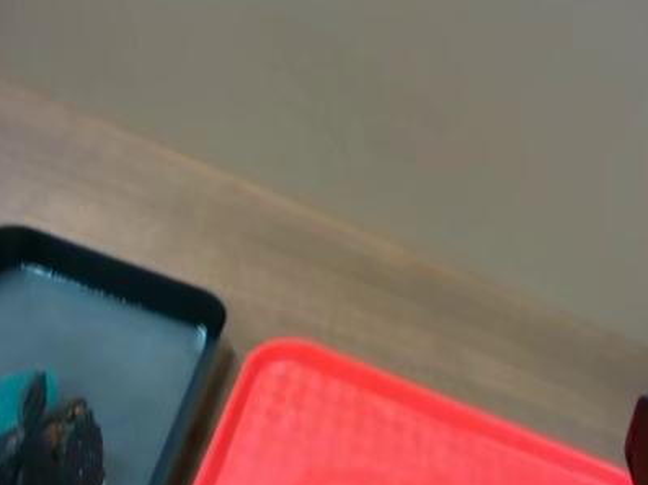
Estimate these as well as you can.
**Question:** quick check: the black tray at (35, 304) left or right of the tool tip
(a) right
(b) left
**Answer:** b

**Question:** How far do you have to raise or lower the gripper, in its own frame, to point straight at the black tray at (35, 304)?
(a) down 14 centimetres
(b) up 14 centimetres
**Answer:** a

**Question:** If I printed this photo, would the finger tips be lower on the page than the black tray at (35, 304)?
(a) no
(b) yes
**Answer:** b

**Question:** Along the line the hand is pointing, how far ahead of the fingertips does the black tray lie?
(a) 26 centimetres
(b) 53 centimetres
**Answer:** a

